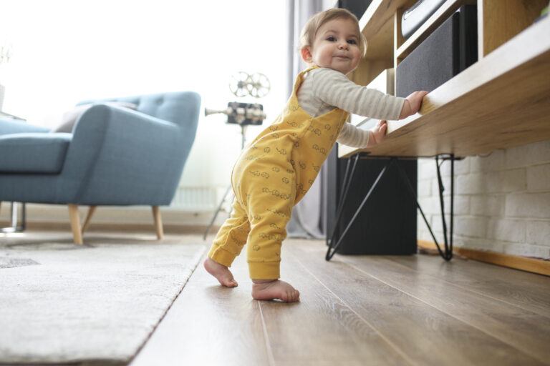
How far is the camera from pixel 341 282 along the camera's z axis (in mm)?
1188

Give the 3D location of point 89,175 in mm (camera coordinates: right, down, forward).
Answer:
(-781, -32, 1983)

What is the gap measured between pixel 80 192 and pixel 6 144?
15.2 inches

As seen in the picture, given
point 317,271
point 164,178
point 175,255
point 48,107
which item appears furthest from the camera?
point 48,107

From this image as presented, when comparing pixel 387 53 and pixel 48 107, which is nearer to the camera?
pixel 387 53

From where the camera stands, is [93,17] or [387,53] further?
[93,17]

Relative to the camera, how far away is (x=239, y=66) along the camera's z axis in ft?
10.5

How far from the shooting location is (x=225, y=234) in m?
1.12

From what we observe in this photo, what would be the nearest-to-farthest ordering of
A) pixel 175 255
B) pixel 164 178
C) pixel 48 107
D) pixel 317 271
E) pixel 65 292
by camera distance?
pixel 65 292
pixel 317 271
pixel 175 255
pixel 164 178
pixel 48 107

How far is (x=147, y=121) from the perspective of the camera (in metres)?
2.18

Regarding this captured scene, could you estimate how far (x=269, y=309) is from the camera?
2.79ft

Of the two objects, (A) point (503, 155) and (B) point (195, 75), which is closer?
(A) point (503, 155)

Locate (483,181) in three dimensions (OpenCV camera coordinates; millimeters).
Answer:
(764, -7, 1721)

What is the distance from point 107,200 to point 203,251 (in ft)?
1.84

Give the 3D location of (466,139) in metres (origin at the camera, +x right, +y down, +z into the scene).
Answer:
(0.52, -0.12, 1.27)

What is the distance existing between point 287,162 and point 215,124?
7.47ft

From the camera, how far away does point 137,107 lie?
102 inches

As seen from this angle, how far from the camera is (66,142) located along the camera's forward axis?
196cm

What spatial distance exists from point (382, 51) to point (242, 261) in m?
0.97

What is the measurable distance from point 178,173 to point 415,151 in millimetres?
1378

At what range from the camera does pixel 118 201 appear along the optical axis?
2.18 m

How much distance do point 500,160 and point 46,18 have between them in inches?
122

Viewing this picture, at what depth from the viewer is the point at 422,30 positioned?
3.86 ft
